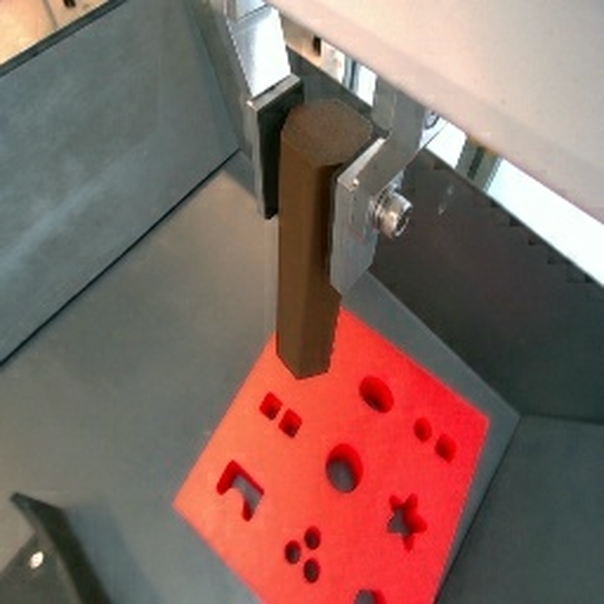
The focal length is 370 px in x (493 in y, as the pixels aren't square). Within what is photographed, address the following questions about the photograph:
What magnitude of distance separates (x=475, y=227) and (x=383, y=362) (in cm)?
14.6

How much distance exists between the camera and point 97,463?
1.342 ft

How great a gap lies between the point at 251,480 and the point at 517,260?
316mm

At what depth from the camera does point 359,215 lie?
11.4 cm

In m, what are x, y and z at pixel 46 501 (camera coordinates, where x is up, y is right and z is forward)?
(-0.162, -0.269, 0.393)

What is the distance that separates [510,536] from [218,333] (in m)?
0.358

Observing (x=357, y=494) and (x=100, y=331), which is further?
(x=100, y=331)

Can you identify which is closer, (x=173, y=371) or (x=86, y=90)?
(x=173, y=371)

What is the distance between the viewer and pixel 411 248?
0.452m

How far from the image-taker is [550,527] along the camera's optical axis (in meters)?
0.337

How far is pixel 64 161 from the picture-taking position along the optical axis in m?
0.474

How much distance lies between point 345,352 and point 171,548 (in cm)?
23.9

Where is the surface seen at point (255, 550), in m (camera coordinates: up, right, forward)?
(-0.170, -0.036, 0.333)

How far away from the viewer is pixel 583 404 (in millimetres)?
377

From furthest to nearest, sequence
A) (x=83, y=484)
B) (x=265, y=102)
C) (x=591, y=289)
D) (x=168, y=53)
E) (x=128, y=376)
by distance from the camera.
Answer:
(x=168, y=53), (x=128, y=376), (x=83, y=484), (x=591, y=289), (x=265, y=102)

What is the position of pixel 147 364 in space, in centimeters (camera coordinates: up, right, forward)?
(-5.8, -18.3, 45.5)

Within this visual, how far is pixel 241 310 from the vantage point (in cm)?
48.6

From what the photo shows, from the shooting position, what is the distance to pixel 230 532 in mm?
339

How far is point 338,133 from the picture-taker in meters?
0.127

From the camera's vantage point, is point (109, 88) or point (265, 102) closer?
point (265, 102)

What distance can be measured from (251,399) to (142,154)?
32.1 centimetres

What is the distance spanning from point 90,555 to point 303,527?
8.79 inches

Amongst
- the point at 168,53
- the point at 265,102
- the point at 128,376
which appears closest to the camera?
the point at 265,102
